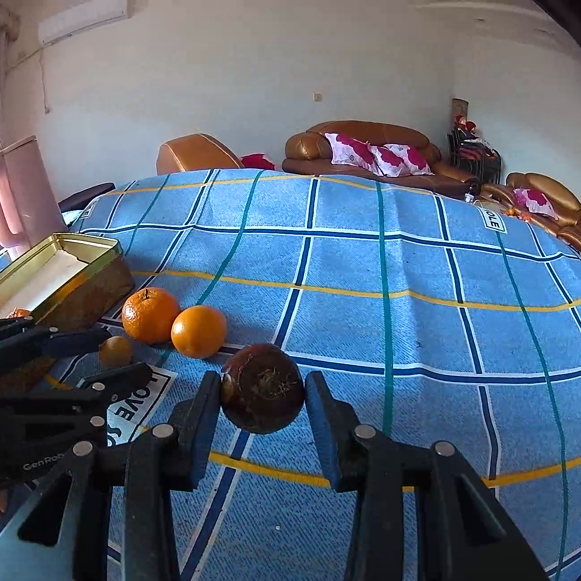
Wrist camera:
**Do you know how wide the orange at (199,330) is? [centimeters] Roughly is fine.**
4 cm.

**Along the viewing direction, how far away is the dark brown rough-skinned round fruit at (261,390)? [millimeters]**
110 mm.

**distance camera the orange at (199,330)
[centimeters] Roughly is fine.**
17 cm.

